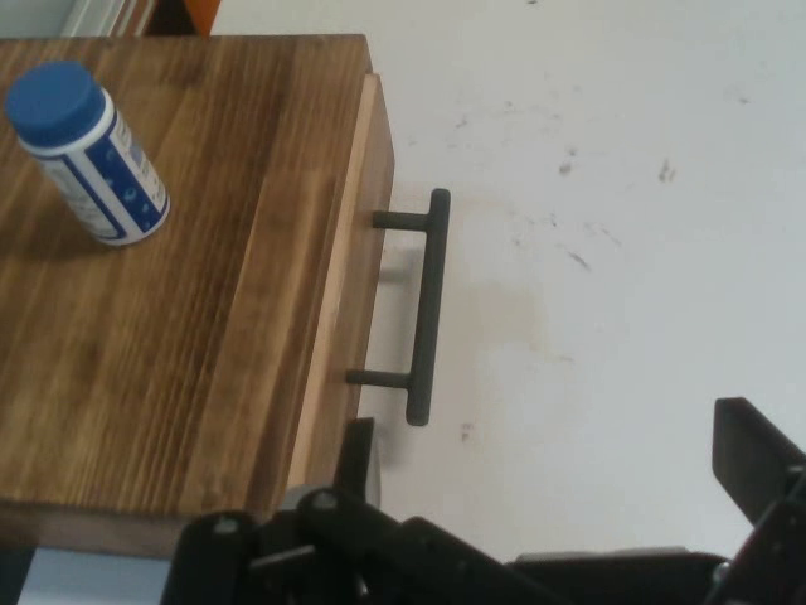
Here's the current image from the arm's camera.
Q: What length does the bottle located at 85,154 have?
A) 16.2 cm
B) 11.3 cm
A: B) 11.3 cm
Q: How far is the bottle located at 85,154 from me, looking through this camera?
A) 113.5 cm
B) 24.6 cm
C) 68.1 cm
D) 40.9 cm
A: D) 40.9 cm
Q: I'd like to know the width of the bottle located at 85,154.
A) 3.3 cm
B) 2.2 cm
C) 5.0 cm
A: C) 5.0 cm
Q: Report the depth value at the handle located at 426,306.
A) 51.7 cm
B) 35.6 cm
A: A) 51.7 cm
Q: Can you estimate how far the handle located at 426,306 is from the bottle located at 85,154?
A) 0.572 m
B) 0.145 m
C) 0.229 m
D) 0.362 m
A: C) 0.229 m
